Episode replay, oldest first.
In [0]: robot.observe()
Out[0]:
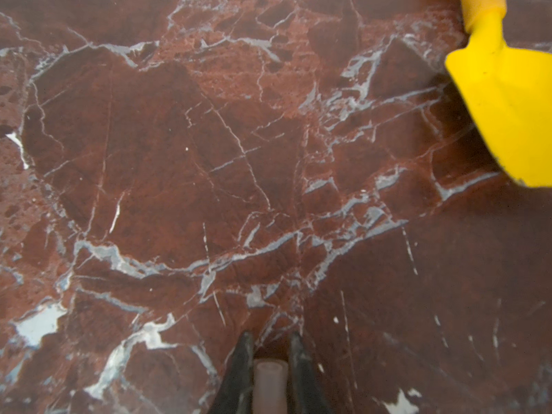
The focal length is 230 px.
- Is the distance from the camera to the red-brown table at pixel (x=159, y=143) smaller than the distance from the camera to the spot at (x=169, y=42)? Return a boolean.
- True
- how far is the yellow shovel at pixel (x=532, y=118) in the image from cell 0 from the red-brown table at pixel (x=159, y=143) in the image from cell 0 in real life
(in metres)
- 0.186m
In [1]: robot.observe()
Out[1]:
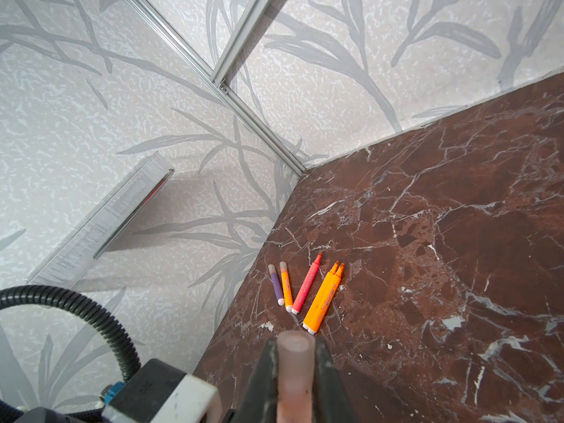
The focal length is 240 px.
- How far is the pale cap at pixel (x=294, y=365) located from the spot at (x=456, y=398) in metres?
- 0.238m
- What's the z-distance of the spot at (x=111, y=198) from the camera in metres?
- 0.524m
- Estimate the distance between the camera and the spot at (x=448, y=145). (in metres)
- 0.408m
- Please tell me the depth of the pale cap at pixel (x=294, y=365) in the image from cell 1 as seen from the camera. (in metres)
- 0.085m
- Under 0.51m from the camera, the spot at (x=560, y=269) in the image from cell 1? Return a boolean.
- True
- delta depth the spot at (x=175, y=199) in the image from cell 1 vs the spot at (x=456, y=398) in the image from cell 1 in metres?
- 0.471m
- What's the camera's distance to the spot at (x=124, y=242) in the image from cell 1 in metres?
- 0.621m
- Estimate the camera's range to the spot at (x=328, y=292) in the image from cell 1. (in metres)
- 0.403m
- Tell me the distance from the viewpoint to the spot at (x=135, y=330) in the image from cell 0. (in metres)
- 0.099m
